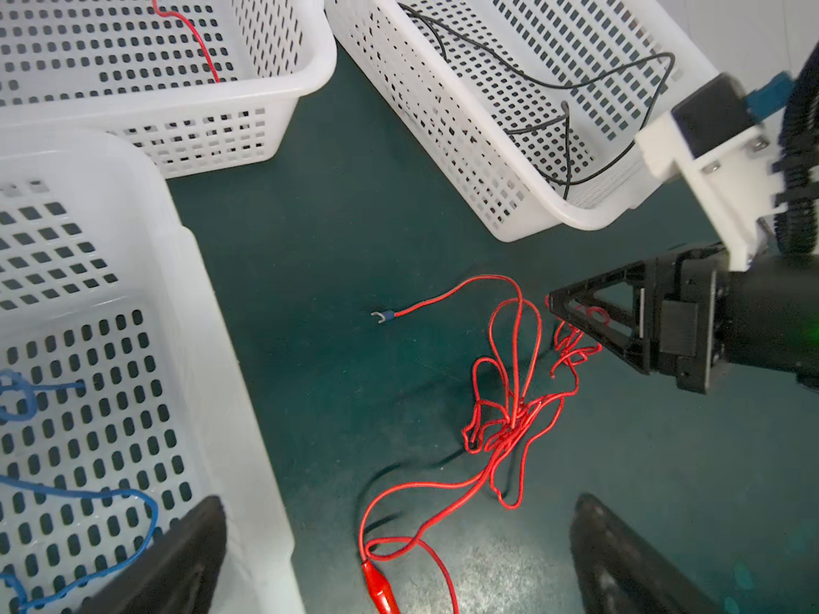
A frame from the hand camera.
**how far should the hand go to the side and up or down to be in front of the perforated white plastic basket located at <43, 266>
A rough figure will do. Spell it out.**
Left twenty centimetres, up two centimetres

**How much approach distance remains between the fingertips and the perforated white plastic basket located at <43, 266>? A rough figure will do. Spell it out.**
Thirteen centimetres

